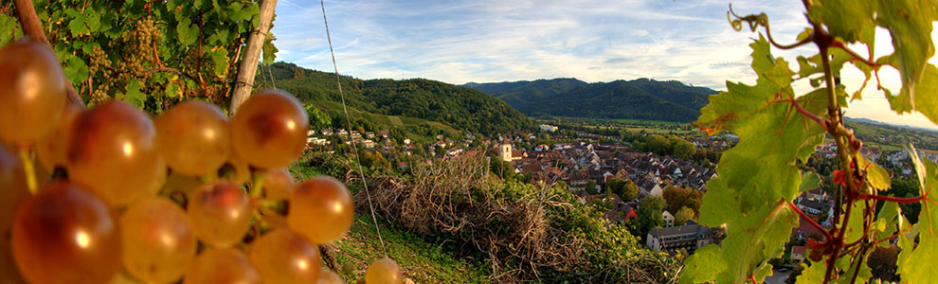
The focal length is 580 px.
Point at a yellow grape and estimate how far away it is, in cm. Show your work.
Pixel: (114, 152)
Endpoints: (92, 109), (136, 200)
Size in the image = sqrt((136 - 92)^2 + (200 - 109)^2) = 101 px
Actual size: about 1.7 cm
Distance = focal length * actual size / size in the image = 580 * 1.7 / 101 = 9.8 cm
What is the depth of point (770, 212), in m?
0.114
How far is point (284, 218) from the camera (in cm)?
9.9
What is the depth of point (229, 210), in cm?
9.8
